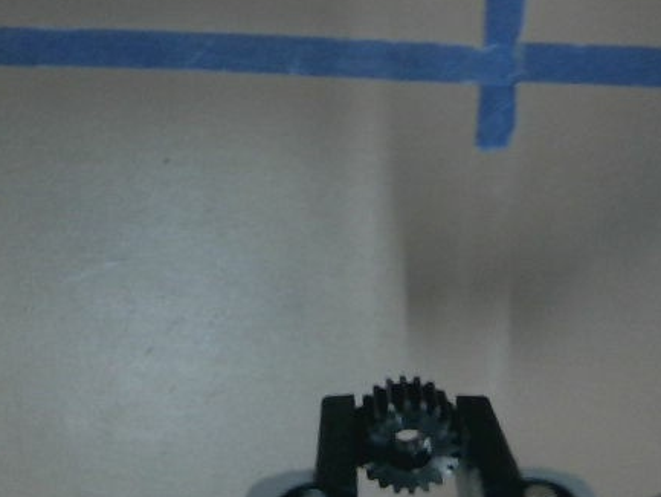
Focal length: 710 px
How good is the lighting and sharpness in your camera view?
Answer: Dim and slightly blurry
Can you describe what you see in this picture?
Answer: Your black gripper fingers are on either side of a small dark gear, above a plain greyish-beige surface marked with crossing strips of blue tape.
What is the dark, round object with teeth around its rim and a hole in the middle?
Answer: A small gear
